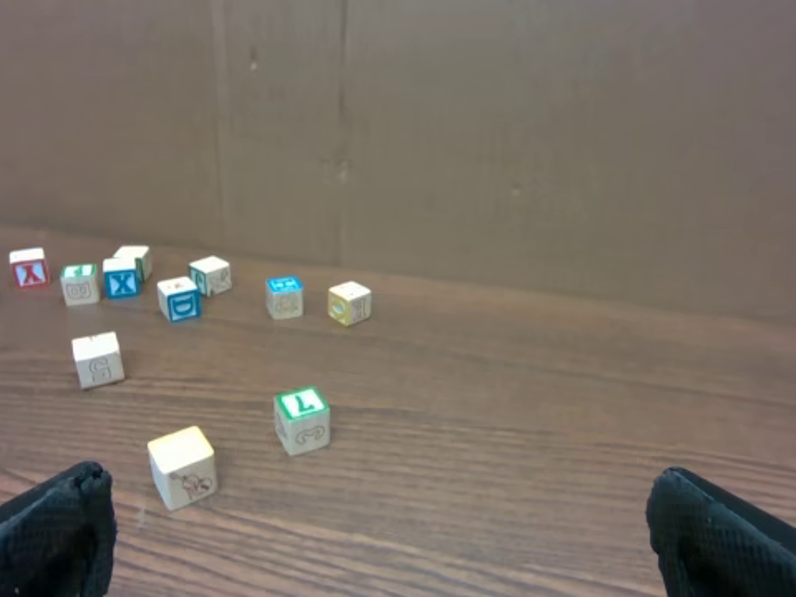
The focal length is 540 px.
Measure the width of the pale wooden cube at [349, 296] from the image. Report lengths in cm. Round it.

4 cm.

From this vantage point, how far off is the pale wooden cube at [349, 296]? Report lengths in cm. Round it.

51 cm.

